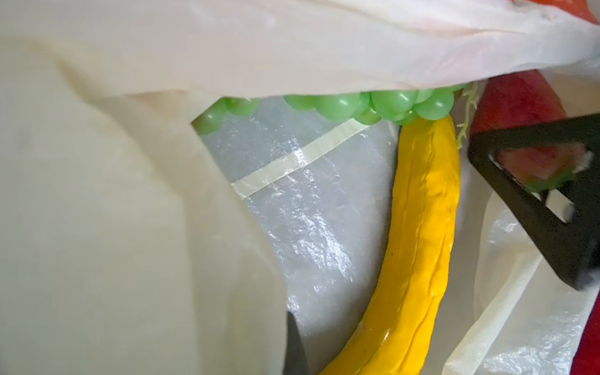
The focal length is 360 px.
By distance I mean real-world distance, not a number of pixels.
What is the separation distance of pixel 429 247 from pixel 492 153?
5.2 cm

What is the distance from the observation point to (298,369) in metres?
0.08

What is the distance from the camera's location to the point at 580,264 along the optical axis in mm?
148

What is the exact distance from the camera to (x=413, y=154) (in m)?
0.20

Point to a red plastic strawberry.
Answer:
(513, 103)

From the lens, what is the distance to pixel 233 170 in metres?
0.16

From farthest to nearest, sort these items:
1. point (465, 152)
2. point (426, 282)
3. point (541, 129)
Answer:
point (465, 152), point (426, 282), point (541, 129)

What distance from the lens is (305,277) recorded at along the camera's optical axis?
18.3cm

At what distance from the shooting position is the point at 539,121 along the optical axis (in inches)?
6.58

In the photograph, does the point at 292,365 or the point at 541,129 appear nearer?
the point at 292,365

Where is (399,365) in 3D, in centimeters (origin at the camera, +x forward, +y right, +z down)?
(16.9, 4.2, 7.0)

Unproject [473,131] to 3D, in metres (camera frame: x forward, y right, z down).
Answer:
(0.193, 0.089, -0.029)

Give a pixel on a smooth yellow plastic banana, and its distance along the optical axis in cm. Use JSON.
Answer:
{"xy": [408, 274], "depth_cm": 18.1}

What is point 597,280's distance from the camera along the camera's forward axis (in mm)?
152

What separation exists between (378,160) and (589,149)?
9.3 centimetres

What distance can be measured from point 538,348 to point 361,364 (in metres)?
0.09

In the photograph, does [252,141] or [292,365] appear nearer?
[292,365]

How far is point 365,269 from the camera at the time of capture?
0.669ft
